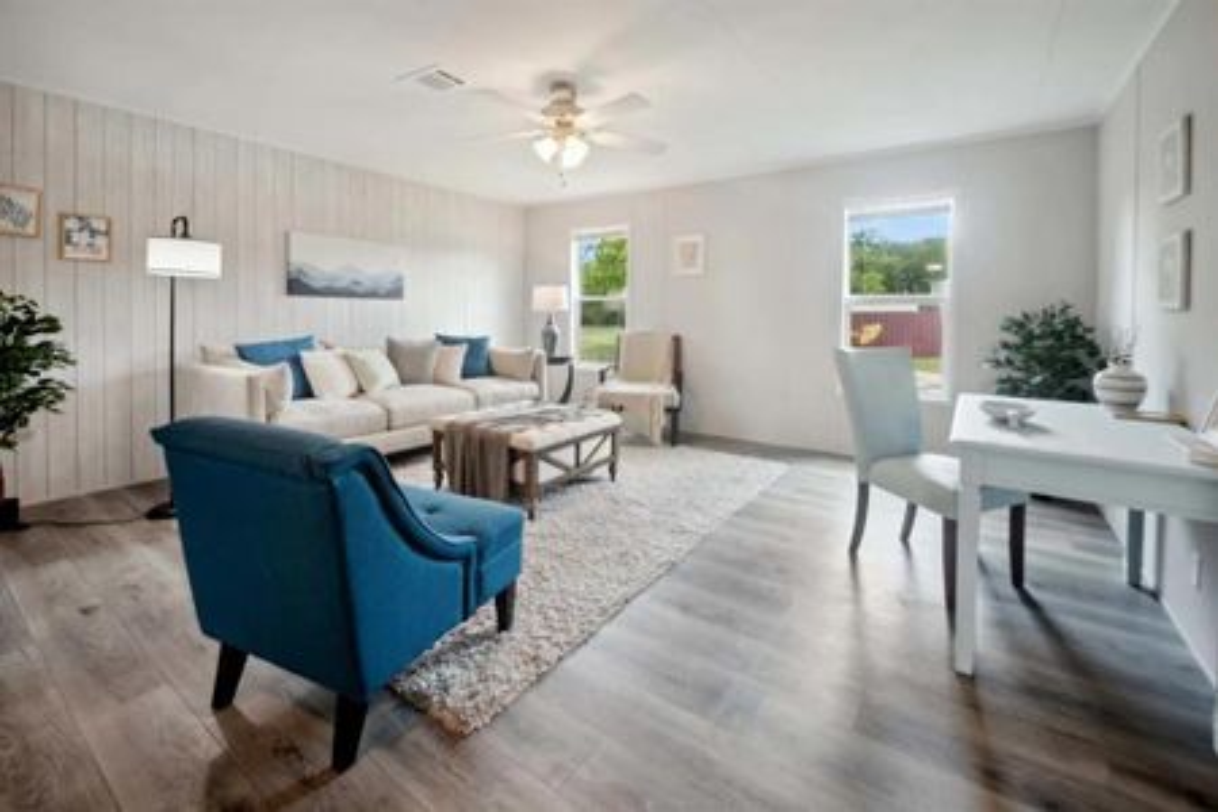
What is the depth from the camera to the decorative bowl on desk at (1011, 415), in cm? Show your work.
Edges: (981, 404), (1033, 417)
Physical size across the view ≈ 20.4 cm
Size in pixels = √((1033 - 981)² + (417 - 404)²) = 54 px
Focal length ≈ 590 px
Depth = focal length · physical size / size in pixels = 590 · 20.4 / 54 = 222.9 cm
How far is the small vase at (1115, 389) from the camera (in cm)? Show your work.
Edges: (1091, 386), (1147, 386)
Physical size across the view ≈ 22.5 cm
Size in pixels = 1147 - 1091 = 56 px
Depth = focal length · physical size / size in pixels = 590 · 22.5 / 56 = 237.1 cm
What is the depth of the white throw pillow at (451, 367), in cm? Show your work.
Edges: (449, 344), (449, 385)
Physical size across the view ≈ 36.7 cm
Size in pixels = 385 - 344 = 41 px
Depth = focal length · physical size / size in pixels = 590 · 36.7 / 41 = 528.1 cm
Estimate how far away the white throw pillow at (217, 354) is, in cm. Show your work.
Edges: (200, 356), (241, 359)
Physical size across the view ≈ 28.3 cm
Size in pixels = √((241 - 200)² + (359 - 356)²) = 41 px
Depth = focal length · physical size / size in pixels = 590 · 28.3 / 41 = 407.2 cm
